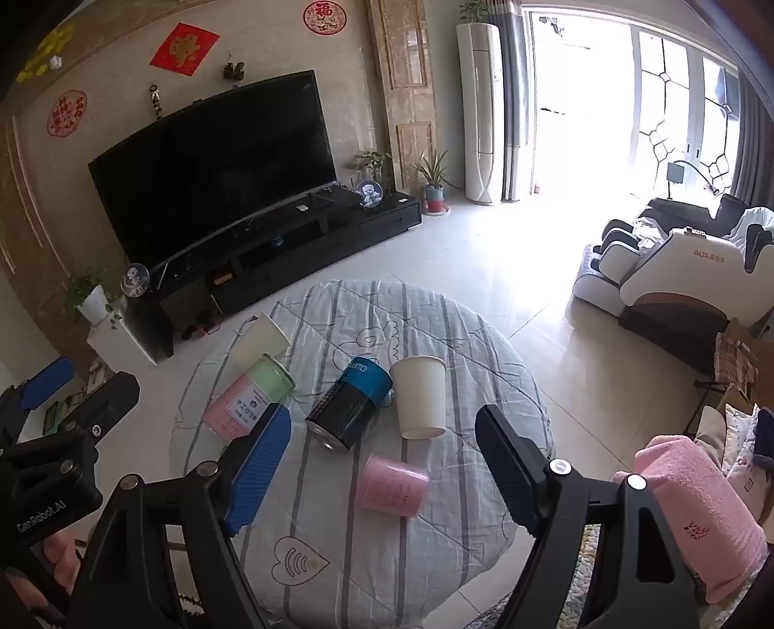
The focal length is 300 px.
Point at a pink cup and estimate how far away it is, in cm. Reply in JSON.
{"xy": [393, 487], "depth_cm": 26.9}
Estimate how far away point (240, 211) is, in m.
1.61
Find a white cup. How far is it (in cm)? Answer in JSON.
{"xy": [417, 376], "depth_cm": 35.2}
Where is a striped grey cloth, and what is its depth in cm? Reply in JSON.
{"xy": [372, 568], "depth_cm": 25.0}
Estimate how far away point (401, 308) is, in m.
0.53
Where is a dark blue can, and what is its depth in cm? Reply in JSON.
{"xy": [339, 418], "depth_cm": 33.4}
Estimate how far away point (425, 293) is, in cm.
54.8
